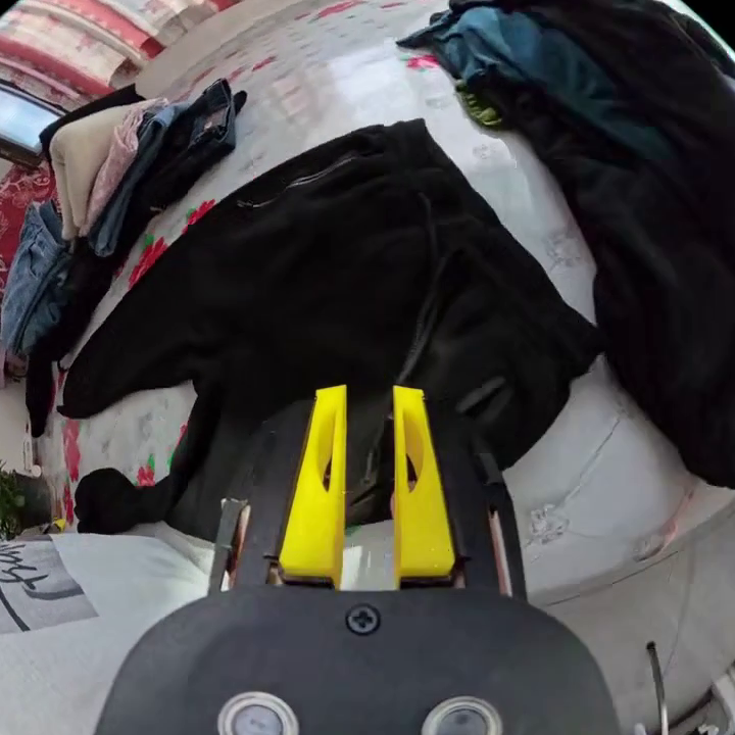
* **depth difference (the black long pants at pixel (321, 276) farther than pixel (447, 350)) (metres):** 0.05
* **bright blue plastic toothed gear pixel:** not in the image
